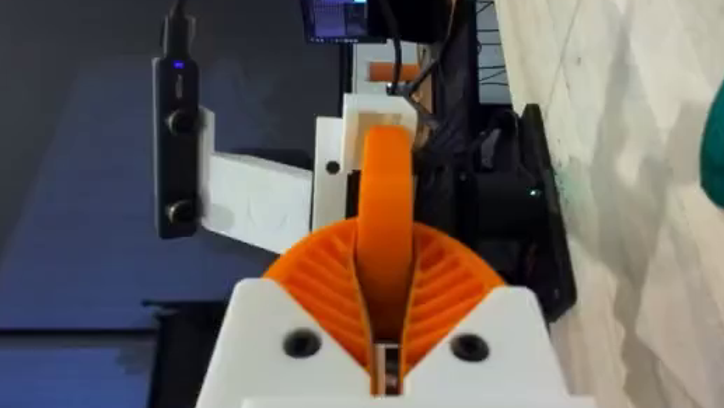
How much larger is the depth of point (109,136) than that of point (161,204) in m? 2.06
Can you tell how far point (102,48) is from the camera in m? 2.46
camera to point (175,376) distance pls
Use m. 2.17
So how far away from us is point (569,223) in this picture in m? 0.42
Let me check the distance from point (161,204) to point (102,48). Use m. 2.51
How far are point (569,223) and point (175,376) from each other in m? 2.12
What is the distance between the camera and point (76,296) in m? 2.30
